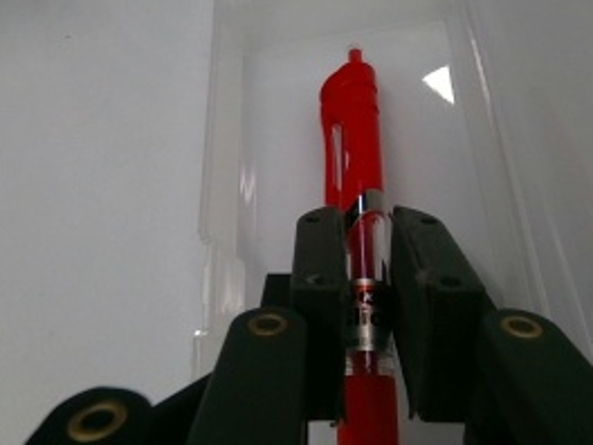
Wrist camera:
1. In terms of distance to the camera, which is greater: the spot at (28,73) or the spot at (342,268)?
the spot at (28,73)
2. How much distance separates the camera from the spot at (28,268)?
about 0.151 metres
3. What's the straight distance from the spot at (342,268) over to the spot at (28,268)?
about 0.116 metres
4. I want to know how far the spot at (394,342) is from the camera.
about 0.088 metres
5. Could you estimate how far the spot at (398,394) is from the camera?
about 0.092 metres
